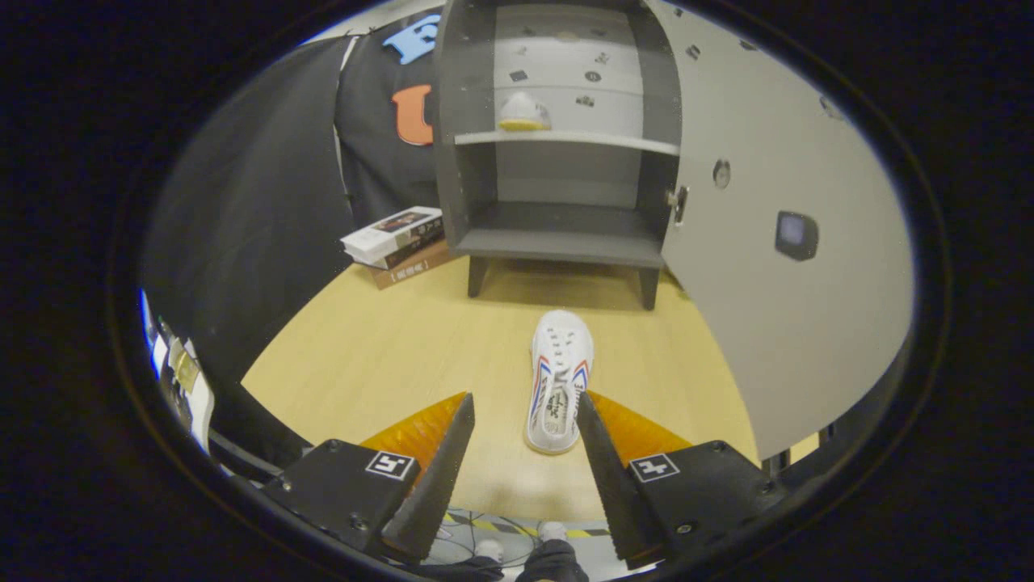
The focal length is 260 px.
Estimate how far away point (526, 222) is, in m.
0.483
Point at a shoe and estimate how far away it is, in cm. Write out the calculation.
Position in the image: (559, 380)
Edges: (533, 380), (588, 384)
Span in the image = √((588 - 533)² + (384 - 380)²) = 55 px
Physical span ≈ 6.6 cm
Depth = focal length × physical span / span in the image = 260 × 6.6 / 55 = 31.2 cm
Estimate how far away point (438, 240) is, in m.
0.605
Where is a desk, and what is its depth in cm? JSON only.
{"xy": [380, 356], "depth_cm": 36.6}
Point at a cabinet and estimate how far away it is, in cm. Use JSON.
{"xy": [557, 162], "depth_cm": 54.7}
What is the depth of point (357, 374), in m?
0.332
